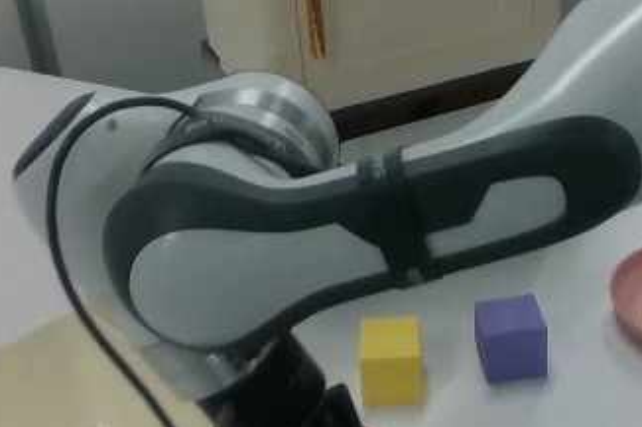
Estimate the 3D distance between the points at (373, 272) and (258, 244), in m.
0.06
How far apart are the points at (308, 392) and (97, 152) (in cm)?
19.9
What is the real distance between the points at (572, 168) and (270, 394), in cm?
26.6
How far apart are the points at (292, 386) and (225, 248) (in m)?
0.20
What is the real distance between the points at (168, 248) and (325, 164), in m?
0.12
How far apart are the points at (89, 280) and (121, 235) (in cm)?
11.9
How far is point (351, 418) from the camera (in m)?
0.81
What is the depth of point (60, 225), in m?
0.66
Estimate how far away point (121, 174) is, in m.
0.66
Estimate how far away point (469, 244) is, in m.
0.56
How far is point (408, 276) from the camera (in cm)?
56.7
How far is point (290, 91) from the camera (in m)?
0.66
